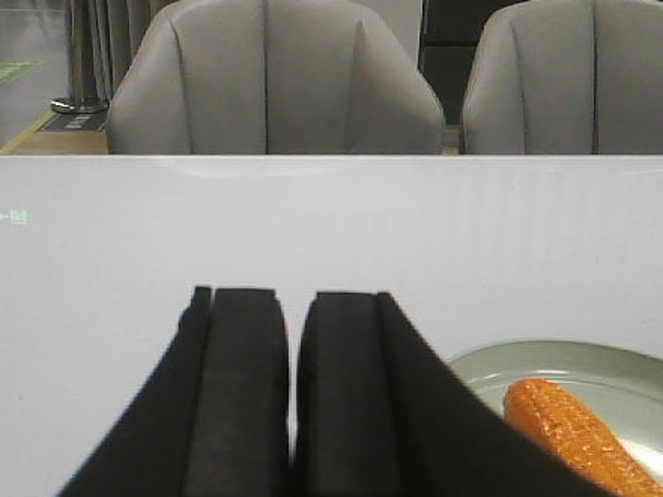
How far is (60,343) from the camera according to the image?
1.622 ft

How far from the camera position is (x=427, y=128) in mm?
1061

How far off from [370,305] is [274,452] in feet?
0.115

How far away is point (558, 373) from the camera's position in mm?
457

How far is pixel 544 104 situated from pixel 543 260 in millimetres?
610

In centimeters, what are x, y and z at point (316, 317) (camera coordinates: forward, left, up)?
(10.8, 0.2, -1.0)

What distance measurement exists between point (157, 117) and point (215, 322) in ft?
3.178

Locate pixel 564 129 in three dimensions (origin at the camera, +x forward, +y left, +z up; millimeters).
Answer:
(1188, -371, 190)

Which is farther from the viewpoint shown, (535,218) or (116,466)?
(535,218)

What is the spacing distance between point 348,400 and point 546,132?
1157 millimetres

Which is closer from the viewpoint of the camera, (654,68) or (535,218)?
(535,218)

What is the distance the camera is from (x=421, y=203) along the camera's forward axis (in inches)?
29.25

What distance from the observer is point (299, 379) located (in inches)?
4.07

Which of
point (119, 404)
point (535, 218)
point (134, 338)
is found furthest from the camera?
point (535, 218)

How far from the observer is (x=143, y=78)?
1014mm

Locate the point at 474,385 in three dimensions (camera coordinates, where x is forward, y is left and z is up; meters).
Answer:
(0.436, -0.081, -0.077)

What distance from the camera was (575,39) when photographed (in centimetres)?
117.5

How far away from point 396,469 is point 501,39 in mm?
1143

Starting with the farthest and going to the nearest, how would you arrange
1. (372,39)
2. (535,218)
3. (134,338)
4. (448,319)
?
1. (372,39)
2. (535,218)
3. (448,319)
4. (134,338)

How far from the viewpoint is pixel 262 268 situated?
602mm

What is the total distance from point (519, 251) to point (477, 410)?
1.899ft

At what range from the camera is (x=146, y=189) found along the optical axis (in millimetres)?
749

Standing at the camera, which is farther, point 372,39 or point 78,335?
point 372,39
